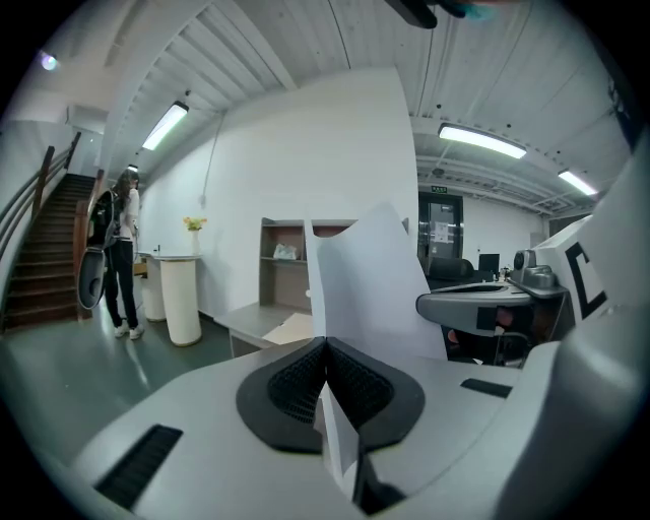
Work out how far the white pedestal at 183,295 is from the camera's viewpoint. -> Approx. 36.7 inches
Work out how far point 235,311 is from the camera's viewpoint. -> Approx. 33.5 inches
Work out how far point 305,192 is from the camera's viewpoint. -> Approx. 39.9 inches
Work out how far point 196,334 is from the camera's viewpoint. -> Approx. 40.1 inches
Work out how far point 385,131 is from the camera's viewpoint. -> Approx. 32.6 inches
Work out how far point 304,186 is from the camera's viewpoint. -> Approx. 39.9 inches
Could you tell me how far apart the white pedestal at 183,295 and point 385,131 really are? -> Approx. 75.3 inches
